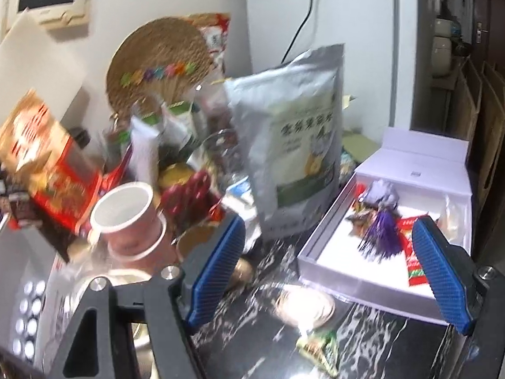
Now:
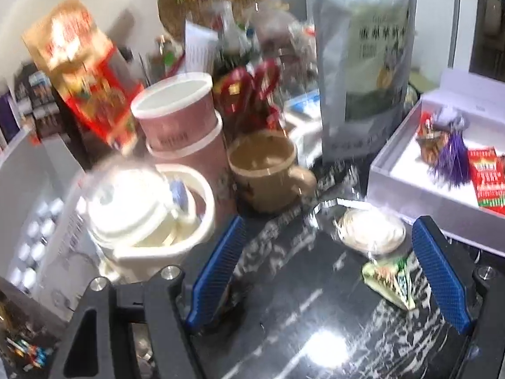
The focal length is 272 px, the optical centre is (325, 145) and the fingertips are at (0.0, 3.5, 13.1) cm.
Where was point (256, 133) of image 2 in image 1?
[200, 224]
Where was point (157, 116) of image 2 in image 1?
[112, 231]
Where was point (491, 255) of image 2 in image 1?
[419, 322]
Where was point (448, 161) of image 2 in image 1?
[376, 238]
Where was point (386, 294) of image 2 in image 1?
[316, 362]
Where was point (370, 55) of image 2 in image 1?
[295, 148]
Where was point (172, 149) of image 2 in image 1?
[127, 255]
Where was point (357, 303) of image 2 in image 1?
[294, 368]
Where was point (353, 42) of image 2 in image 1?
[276, 140]
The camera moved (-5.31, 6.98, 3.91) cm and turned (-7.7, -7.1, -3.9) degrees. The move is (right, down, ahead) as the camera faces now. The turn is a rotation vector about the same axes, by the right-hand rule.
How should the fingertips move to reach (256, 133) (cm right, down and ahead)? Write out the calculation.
Same point in image 1: (200, 224)
Lens distortion: too large to triangulate
Depth by eye ≈ 35.0 cm
Right of the camera ≈ -9.1 cm
Down from the camera ≈ -1.6 cm
From the fingertips = (right, down, depth) - fingertips = (-9.1, -1.6, 35.0) - (0.0, 3.5, 13.1) = (-9.1, -5.1, 21.9) cm
Between the fingers? no
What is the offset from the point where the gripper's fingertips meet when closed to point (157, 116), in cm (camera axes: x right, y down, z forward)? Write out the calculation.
Same point in image 1: (112, 231)
Lens distortion: too large to triangulate
Depth by eye ≈ 20.0 cm
Right of the camera ≈ -14.5 cm
Down from the camera ≈ -2.5 cm
From the fingertips = (right, down, depth) - fingertips = (-14.5, -2.5, 20.0) - (0.0, 3.5, 13.1) = (-14.5, -6.0, 6.9) cm
Between the fingers? no
